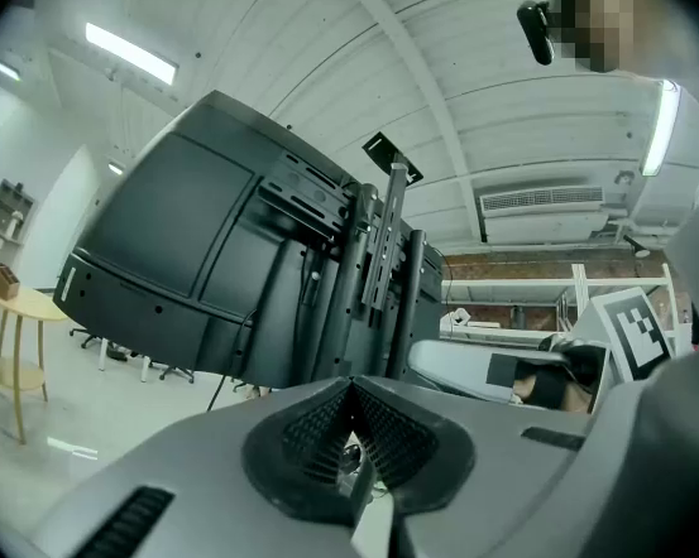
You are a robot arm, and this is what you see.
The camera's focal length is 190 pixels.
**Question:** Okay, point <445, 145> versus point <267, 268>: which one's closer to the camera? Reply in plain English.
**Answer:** Should be point <267, 268>.

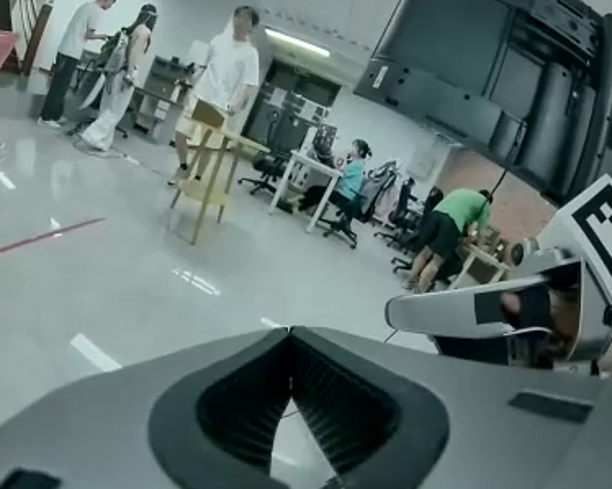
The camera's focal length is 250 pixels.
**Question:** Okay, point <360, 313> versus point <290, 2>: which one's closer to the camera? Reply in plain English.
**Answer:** Should be point <360, 313>.

